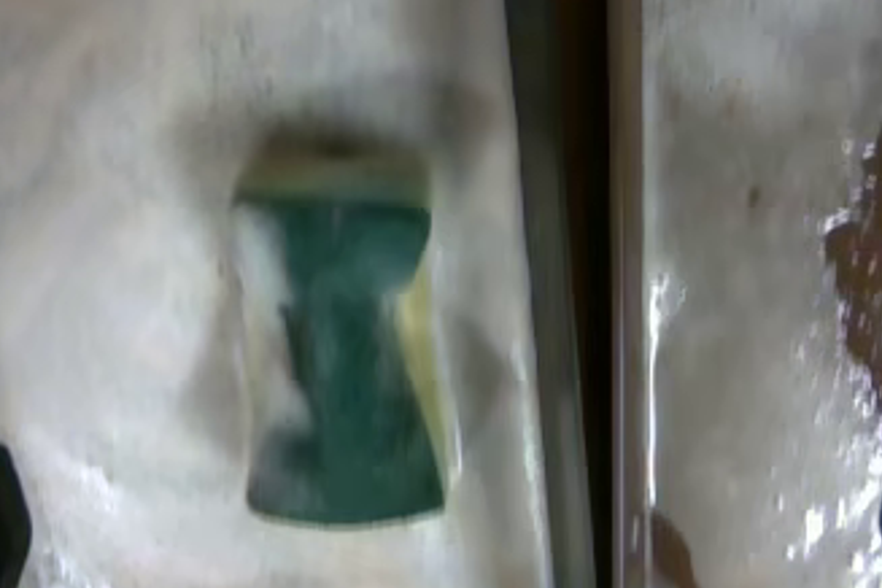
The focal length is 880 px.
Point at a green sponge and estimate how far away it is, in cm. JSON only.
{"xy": [330, 206], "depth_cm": 21.1}
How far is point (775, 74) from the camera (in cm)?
23.6
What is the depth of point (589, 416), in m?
0.26
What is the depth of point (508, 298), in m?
0.25
